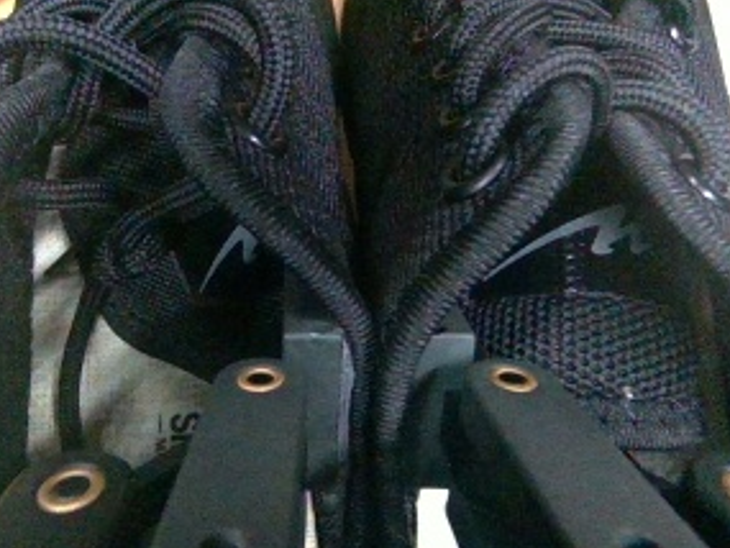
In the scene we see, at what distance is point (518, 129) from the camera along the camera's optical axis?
0.271 ft

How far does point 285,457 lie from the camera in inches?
2.37

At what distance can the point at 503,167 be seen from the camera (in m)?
0.082

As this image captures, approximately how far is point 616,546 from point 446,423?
1.30 inches

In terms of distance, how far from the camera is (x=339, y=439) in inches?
3.18

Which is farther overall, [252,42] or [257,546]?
[252,42]

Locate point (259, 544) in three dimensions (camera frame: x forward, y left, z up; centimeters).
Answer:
(4.9, 0.9, -2.4)

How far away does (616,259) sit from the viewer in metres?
0.094

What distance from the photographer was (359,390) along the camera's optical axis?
0.083 metres

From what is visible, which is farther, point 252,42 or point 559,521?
point 252,42

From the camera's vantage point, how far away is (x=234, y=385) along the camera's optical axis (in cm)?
7.2

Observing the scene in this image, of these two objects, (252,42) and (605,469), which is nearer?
(605,469)

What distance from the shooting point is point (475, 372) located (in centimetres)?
7.7

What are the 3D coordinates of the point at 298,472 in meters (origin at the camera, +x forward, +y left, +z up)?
(0.059, 0.007, -0.021)

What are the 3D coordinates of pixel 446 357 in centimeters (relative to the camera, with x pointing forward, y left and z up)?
(8.3, -1.2, -1.2)

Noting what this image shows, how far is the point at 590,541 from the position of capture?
51mm

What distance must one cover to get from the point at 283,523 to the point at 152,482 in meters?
0.019

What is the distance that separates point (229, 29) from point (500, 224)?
5.2 cm

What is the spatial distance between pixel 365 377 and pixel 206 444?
0.092ft

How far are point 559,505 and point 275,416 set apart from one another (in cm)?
3.2
